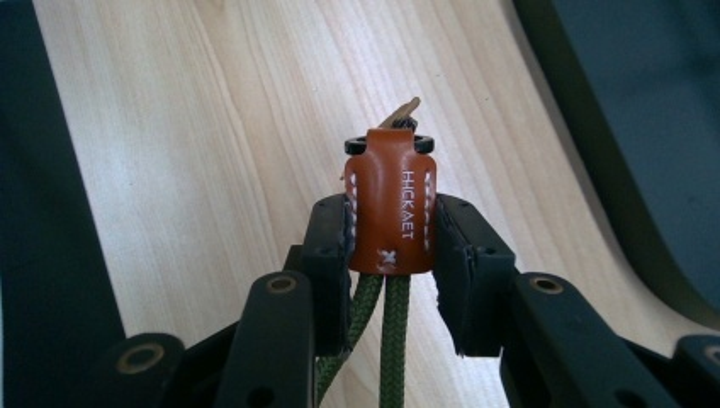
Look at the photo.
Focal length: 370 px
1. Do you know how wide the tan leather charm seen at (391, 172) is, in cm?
roughly 2.0 cm
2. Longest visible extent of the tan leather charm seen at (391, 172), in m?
roughly 0.035 m
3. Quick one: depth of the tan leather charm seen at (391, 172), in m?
roughly 0.088 m
